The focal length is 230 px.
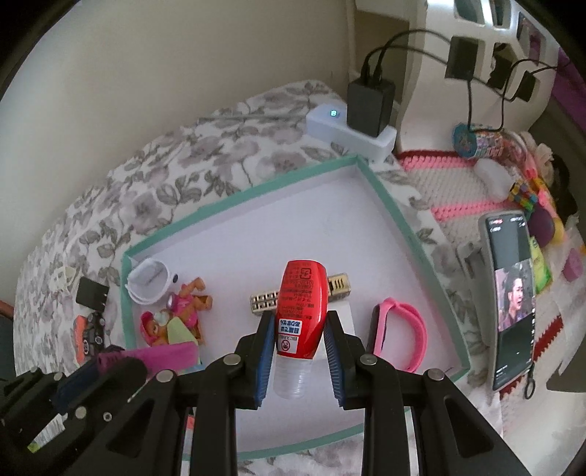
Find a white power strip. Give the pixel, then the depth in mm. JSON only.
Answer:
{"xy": [345, 130], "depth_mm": 234}

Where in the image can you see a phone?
(513, 300)

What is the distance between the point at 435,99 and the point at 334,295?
0.260 m

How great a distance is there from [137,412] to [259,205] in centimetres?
21.3

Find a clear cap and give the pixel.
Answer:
(293, 377)

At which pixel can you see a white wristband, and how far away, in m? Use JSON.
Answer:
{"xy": [149, 281], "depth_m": 0.218}

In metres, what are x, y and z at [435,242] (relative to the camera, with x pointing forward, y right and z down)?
(0.197, 0.140, -0.016)

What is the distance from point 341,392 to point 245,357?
4.1cm

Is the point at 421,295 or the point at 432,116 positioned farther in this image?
the point at 432,116

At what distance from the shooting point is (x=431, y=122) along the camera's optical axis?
0.218 meters

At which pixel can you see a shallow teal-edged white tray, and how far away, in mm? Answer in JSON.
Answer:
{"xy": [392, 207], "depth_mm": 190}

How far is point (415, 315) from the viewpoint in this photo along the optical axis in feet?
0.520

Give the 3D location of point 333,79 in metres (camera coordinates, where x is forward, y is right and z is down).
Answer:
(0.382, 0.080, -0.397)

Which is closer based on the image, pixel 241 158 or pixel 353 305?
pixel 353 305

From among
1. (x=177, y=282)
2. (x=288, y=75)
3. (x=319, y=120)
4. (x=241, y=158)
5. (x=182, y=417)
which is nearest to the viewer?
(x=182, y=417)

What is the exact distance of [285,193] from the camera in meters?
0.229

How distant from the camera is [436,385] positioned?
6.0 centimetres

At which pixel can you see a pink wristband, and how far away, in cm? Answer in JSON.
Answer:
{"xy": [401, 331], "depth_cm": 16.7}

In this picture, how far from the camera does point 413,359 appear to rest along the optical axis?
0.153m

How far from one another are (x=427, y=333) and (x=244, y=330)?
0.160m

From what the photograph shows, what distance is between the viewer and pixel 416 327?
0.160 meters

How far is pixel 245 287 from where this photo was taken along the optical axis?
0.662 feet

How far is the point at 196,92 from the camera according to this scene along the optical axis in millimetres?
325
